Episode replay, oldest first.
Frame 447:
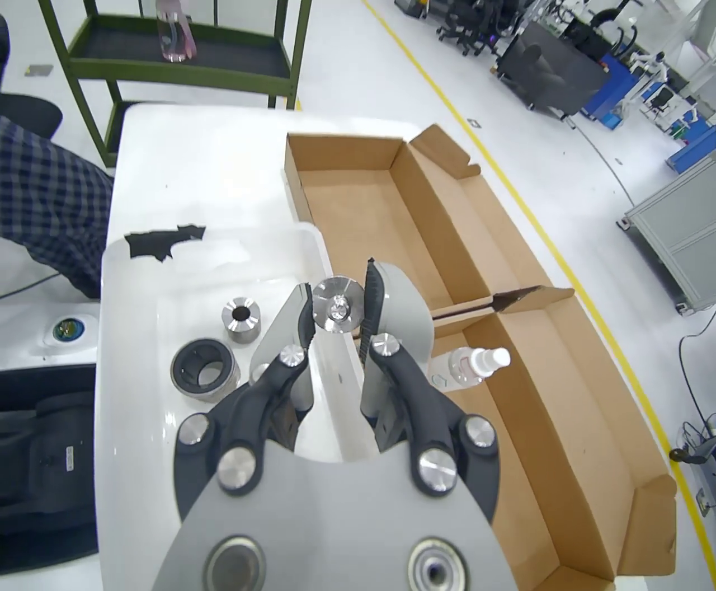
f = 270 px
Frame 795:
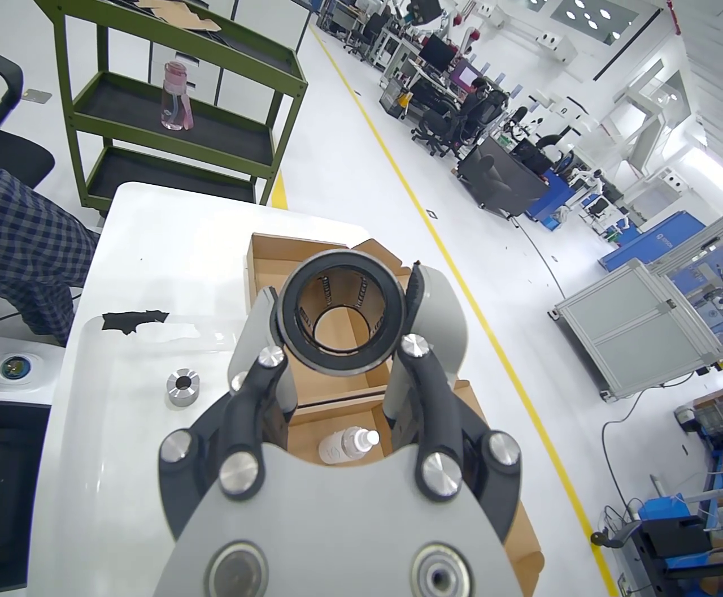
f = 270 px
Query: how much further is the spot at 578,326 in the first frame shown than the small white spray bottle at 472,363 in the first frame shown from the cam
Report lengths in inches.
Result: The gap is 7.8 inches.
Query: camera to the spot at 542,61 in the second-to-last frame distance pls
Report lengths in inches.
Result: It's 90.4 inches away.
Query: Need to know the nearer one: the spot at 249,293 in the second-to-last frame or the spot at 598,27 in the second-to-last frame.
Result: The spot at 249,293 in the second-to-last frame is closest.
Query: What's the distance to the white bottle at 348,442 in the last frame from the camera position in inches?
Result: It's roughly 13.3 inches from the lens.
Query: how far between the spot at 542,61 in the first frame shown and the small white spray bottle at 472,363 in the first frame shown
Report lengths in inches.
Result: Around 135.2 inches, point to point.
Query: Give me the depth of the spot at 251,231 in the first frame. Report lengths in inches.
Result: I'd estimate 10.6 inches.
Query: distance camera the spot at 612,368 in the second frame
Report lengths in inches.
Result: Its depth is about 75.0 inches.
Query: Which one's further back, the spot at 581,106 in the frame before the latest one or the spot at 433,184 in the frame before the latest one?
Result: The spot at 581,106 in the frame before the latest one is further.
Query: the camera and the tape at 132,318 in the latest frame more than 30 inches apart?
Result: no
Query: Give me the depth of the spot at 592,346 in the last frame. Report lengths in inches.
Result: Roughly 79.8 inches.
